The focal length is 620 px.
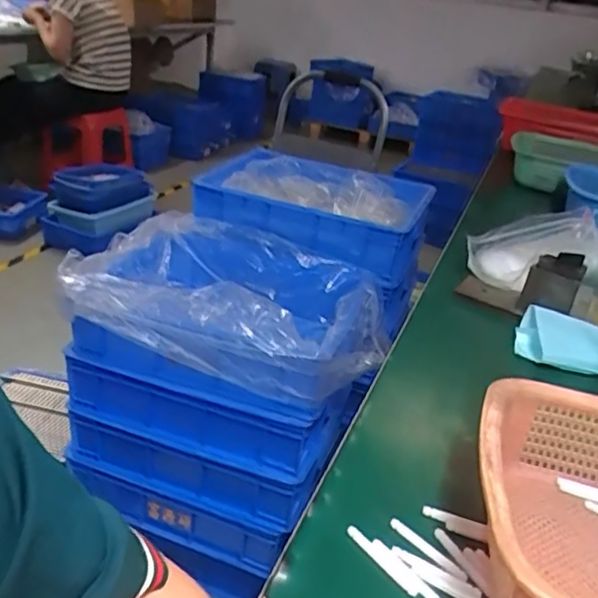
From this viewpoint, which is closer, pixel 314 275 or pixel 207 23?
pixel 314 275

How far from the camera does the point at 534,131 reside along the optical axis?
1.227 meters

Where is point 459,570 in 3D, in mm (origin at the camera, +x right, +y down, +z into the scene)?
(101, 171, 390)

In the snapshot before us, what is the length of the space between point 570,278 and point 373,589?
0.430 m

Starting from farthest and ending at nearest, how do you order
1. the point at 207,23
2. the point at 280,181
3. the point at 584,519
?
the point at 207,23 > the point at 280,181 > the point at 584,519

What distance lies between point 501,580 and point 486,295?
1.313 ft

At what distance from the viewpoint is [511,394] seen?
1.482 feet

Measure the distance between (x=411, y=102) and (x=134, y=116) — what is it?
119.7 cm

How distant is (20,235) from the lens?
2.191m

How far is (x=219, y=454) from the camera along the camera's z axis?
0.901 m

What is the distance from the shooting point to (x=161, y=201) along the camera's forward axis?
8.541 feet

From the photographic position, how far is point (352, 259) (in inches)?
39.88

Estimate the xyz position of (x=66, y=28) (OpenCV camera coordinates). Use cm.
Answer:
(-75.7, -88.0, 201.4)

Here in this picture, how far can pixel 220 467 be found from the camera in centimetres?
91.1

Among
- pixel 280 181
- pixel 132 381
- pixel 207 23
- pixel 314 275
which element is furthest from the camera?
pixel 207 23

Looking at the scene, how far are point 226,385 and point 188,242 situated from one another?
12.87 inches

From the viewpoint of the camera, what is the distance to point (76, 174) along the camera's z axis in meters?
2.120

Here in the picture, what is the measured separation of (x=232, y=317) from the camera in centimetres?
80.9

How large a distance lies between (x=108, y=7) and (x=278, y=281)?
1.402 metres

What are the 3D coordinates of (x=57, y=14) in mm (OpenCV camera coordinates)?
(-771, -908, 1975)

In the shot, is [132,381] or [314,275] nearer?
[132,381]

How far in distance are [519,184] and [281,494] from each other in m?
0.699

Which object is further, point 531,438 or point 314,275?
point 314,275
